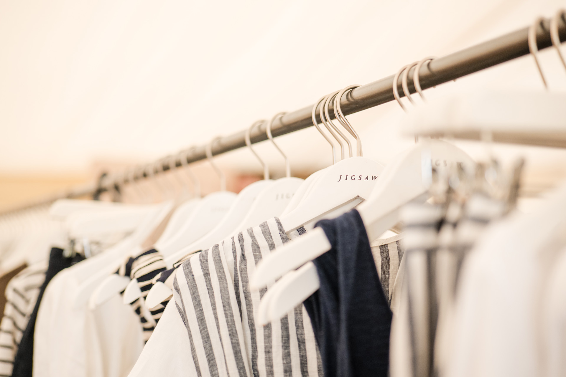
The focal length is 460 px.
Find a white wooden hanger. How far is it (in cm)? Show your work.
Pixel: (373, 218)
Endpoints: (260, 304), (450, 144)
Span in the image = sqrt((450 - 260)**2 + (304 - 144)**2) = 248 px
True span ~ 24.4 cm
Distance from the camera = focal length * true span / span in the image = 460 * 24.4 / 248 = 45.3 cm
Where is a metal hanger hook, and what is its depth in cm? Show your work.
Pixel: (535, 47)
Endpoints: (536, 17), (544, 88)
Span in the image = sqrt((544 - 536)**2 + (88 - 17)**2) = 71 px
True span ~ 6.3 cm
Distance from the camera = focal length * true span / span in the image = 460 * 6.3 / 71 = 40.8 cm
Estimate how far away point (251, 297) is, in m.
0.560
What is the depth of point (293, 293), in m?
0.416
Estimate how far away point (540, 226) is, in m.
0.326
